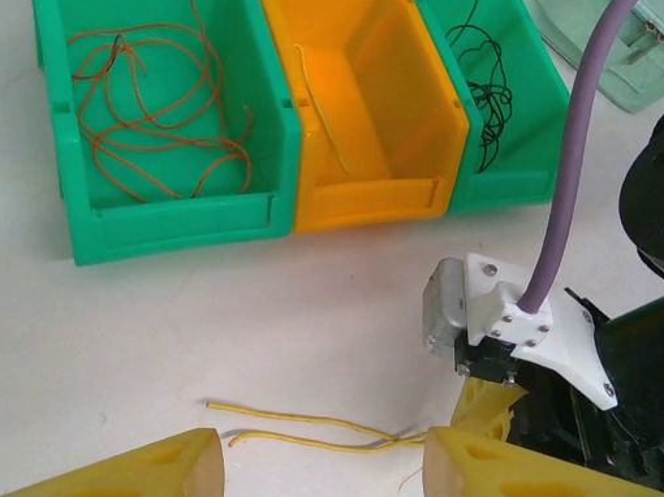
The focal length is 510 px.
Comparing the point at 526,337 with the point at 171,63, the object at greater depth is the point at 171,63.
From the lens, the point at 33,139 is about 0.29 m away.
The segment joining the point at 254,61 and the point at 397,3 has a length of 0.13 m.
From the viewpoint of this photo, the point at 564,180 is 0.16 m away.
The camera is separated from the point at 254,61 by 0.29 m.
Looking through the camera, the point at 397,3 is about 0.37 m away.
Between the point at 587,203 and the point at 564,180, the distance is 0.38 m.
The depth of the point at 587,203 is 0.49 m.
